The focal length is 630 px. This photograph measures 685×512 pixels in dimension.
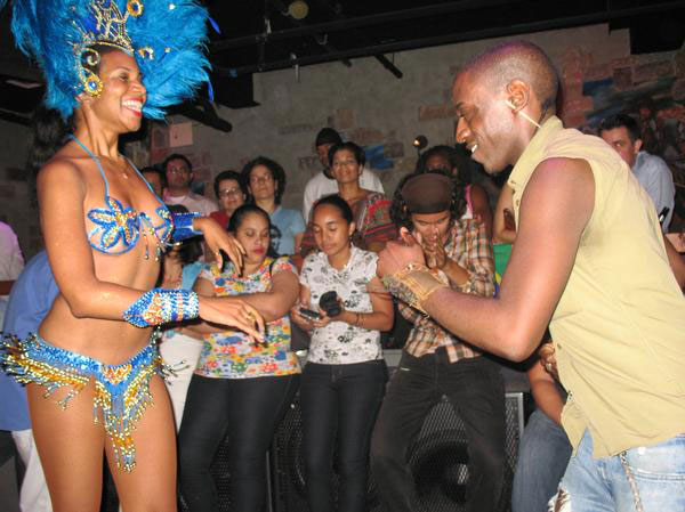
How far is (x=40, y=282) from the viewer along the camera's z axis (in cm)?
294

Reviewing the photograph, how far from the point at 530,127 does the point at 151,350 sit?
4.96 feet

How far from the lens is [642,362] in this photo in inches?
56.4

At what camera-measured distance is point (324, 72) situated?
8961 mm

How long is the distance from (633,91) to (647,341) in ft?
23.0

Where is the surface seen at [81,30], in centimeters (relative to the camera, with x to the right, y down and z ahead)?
(-91, -79, 221)

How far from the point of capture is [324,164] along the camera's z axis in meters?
5.72

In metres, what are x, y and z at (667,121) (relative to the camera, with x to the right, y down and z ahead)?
(3.80, -1.58, 7.39)

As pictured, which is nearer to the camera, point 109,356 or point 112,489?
point 109,356

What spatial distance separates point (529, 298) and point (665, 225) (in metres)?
3.31

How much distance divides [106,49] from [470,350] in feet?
7.14

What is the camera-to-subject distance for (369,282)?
12.1ft

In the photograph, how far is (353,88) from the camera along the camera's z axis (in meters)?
8.84

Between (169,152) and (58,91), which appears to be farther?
(169,152)

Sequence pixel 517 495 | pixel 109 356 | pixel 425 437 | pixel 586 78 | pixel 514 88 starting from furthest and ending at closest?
pixel 586 78, pixel 425 437, pixel 517 495, pixel 109 356, pixel 514 88

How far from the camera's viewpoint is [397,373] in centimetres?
337

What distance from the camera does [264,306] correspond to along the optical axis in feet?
10.7

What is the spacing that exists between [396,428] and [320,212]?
140 centimetres

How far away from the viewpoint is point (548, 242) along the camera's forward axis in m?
1.35

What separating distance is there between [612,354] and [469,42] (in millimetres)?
7489

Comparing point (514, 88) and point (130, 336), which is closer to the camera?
point (514, 88)

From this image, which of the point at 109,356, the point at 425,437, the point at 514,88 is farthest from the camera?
the point at 425,437

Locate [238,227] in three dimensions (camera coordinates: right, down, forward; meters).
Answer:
(-0.64, -0.17, 3.87)
